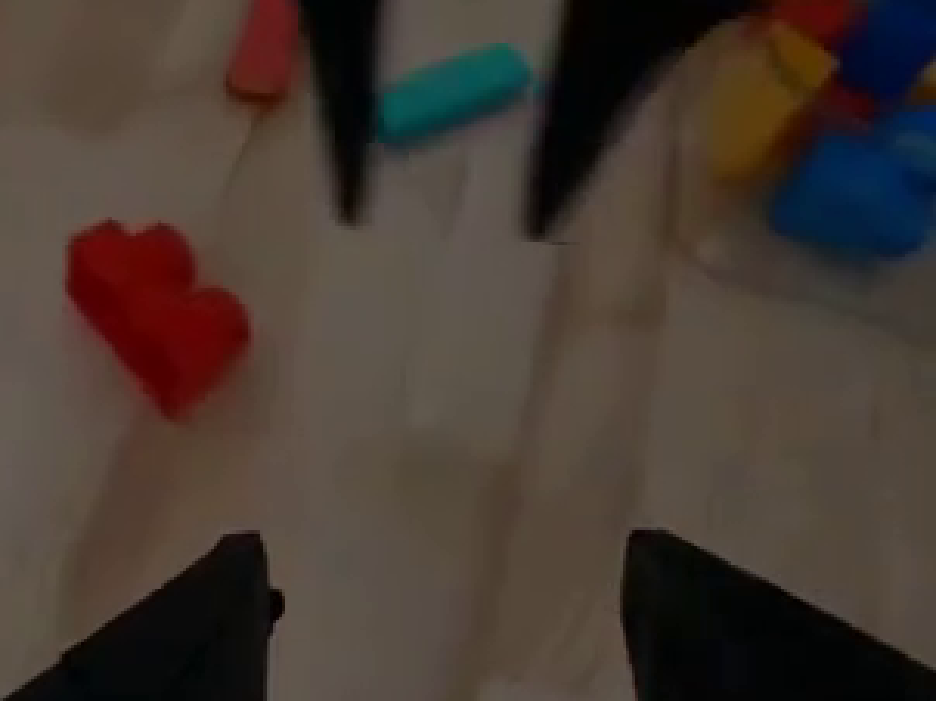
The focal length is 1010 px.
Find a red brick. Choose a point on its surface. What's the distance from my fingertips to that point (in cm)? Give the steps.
Where the fingertips would meet: pixel (459, 587), depth ≈ 11.0 cm
Red brick: pixel (156, 311), depth ≈ 33.4 cm
Ahead = object depth − fingertip depth = 33.4 − 11.0 = 22.4 cm
Right of the fingertips ≈ -8.0 cm
Down from the fingertips ≈ -5.2 cm
Distance = √(ahead² + right² + down²) = √(22.4² + (-8.0)² + (-5.2)²) = 24.3 cm
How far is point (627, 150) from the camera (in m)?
0.447
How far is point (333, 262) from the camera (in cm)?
39.4
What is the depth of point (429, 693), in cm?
33.1
